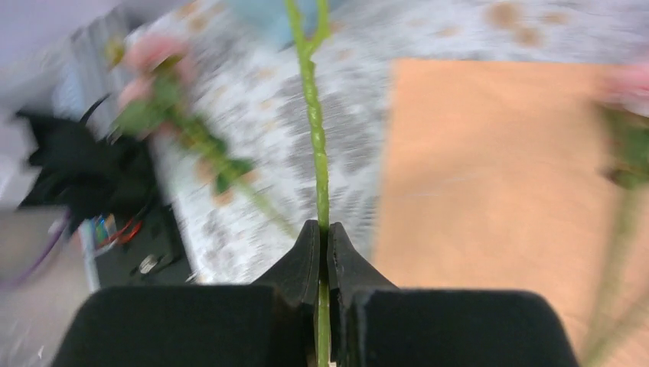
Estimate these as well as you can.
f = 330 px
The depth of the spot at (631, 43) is 14 inches.
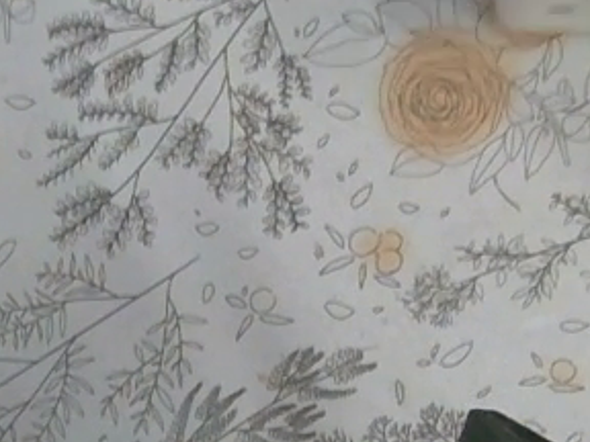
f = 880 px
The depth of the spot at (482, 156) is 11 inches.
